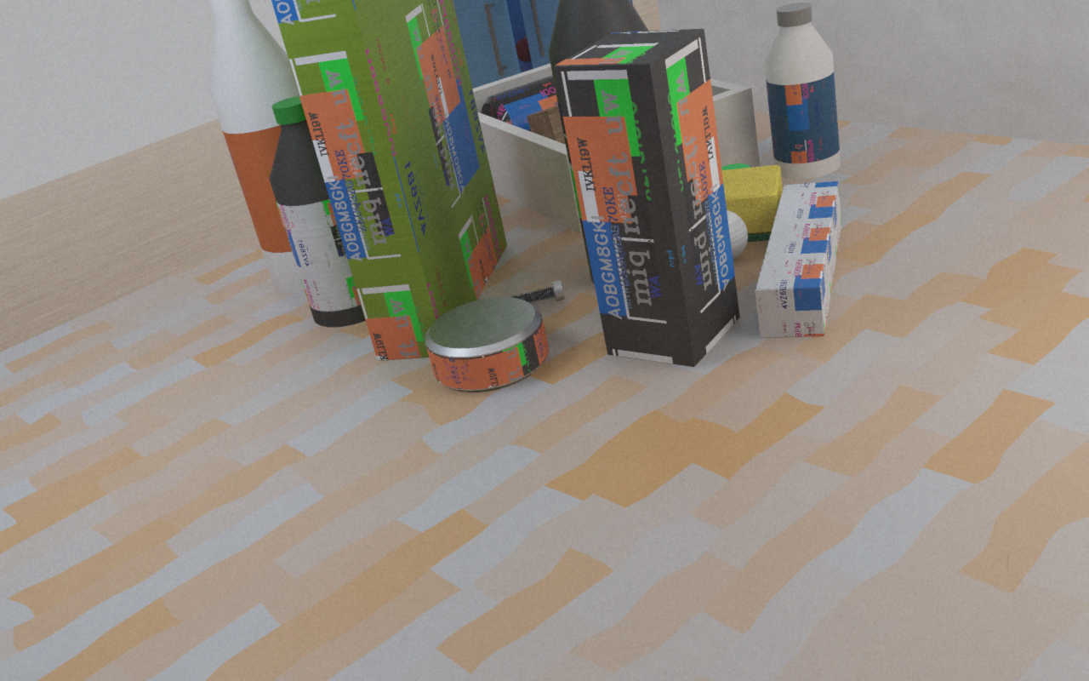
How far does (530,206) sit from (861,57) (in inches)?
18.81

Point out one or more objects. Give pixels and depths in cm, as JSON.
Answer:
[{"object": "bottle", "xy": [801, 97], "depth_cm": 98.3}, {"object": "box", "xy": [651, 192], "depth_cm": 70.7}]

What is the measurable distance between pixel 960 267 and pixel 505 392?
34.0 cm

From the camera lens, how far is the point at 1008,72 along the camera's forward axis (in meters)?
1.17

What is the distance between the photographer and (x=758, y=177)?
0.93 m

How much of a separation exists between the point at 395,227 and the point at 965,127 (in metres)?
0.74

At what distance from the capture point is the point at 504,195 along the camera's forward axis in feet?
3.71

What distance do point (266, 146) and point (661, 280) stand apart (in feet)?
1.29

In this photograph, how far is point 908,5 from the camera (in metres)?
1.22

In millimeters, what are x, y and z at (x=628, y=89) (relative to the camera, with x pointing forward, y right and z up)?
(680, 51, 151)

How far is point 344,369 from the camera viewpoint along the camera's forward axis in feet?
2.81

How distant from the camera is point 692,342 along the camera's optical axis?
2.457 feet

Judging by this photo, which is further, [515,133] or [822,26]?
[822,26]

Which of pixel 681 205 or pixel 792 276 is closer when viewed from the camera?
pixel 681 205

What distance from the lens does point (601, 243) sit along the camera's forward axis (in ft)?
2.46

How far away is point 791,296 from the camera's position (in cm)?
75.2

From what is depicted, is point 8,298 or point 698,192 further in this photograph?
point 8,298

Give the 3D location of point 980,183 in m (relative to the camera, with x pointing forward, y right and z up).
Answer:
(0.935, 0.362, 0.130)
